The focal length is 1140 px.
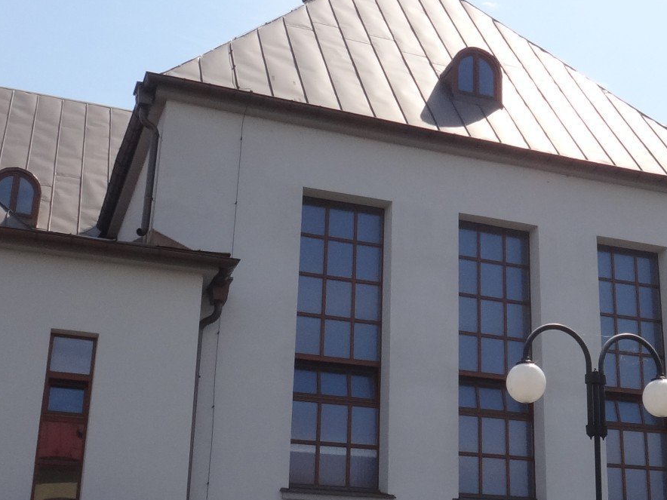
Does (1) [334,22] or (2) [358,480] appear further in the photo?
(1) [334,22]

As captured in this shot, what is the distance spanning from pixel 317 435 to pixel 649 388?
6691 millimetres

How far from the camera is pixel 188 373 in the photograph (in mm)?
15708

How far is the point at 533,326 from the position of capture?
1873 centimetres

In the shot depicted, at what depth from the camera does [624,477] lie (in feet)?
60.5

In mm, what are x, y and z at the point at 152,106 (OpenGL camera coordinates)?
(-2720, 2186, -18030)

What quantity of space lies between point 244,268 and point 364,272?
2110mm

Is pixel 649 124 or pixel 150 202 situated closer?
pixel 150 202

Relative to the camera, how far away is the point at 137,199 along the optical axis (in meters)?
19.2

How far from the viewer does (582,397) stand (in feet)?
60.7

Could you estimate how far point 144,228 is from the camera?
1721 cm

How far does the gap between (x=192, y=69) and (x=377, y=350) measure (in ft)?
17.3

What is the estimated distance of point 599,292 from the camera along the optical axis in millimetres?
19407

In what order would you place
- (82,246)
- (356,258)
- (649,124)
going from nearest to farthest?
(82,246) < (356,258) < (649,124)

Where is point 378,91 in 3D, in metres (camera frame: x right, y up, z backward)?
(0.79, 2.71, -19.65)

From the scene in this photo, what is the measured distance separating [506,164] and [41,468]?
29.9 feet

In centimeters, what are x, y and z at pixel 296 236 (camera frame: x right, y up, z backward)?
(-53, 21, -1776)

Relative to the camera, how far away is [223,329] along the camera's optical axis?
54.9ft

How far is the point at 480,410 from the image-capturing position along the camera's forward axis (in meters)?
18.1

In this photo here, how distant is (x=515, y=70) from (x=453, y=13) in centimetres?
196

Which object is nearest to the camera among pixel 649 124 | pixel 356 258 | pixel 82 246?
pixel 82 246

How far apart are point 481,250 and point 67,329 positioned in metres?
7.11
